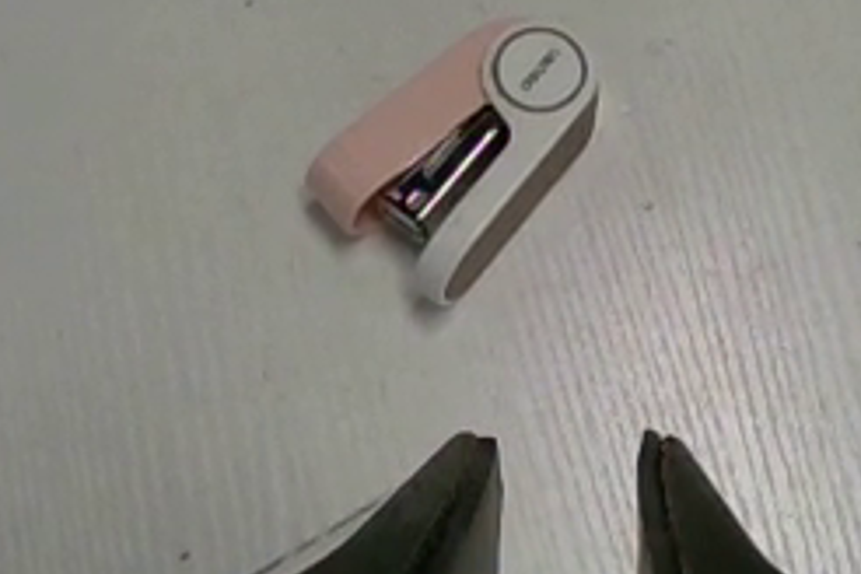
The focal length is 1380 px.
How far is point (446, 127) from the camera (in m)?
0.304
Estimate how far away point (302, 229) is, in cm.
31.9
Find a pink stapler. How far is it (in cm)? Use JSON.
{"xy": [470, 141], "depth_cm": 30.5}
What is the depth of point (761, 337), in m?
0.323
